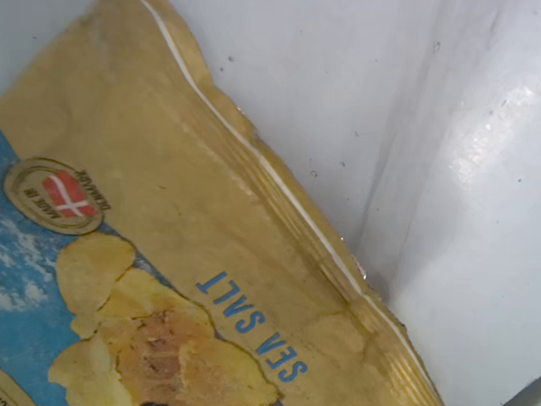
Depth of point [63, 203] from the viewer, in centimeters? 15.0 centimeters
How far away does point [49, 2] sit from the point where this was shot, in centimeters? 12.9 centimeters
How far into the scene is point [54, 307], counting from the camera, in centimeters? 16.5 centimeters
